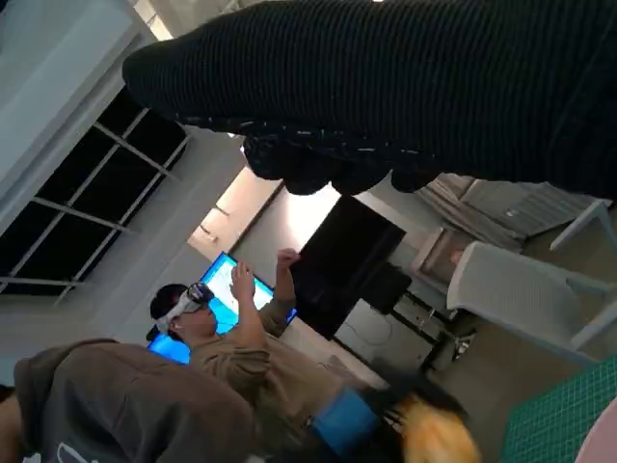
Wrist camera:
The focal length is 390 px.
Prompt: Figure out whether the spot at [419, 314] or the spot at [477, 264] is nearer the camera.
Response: The spot at [477, 264] is the nearer one.

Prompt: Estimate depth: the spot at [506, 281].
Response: 107.0 centimetres, roughly.

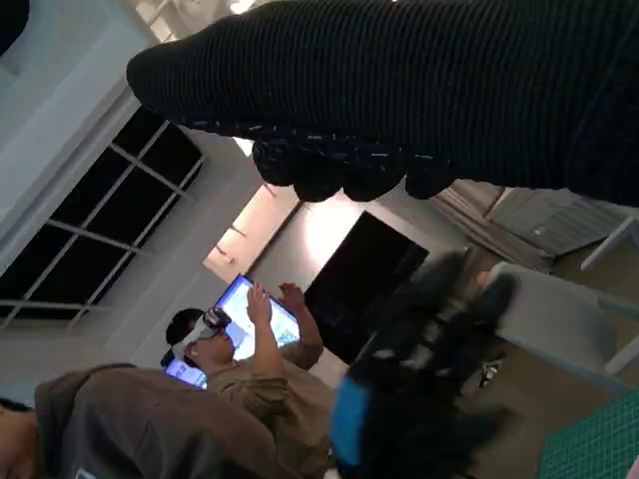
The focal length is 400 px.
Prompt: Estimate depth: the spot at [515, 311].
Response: 100.7 centimetres, roughly.

